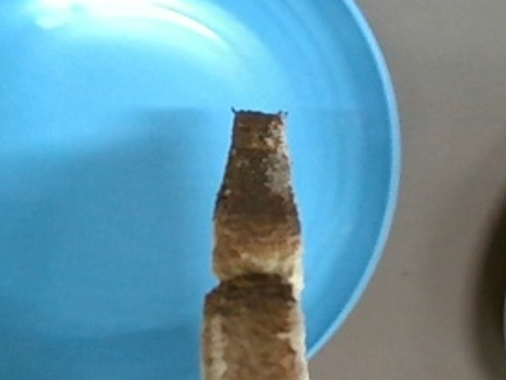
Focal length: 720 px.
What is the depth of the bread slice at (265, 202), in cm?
14.8
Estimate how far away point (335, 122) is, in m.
0.290
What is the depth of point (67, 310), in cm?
26.5
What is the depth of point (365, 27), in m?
0.266
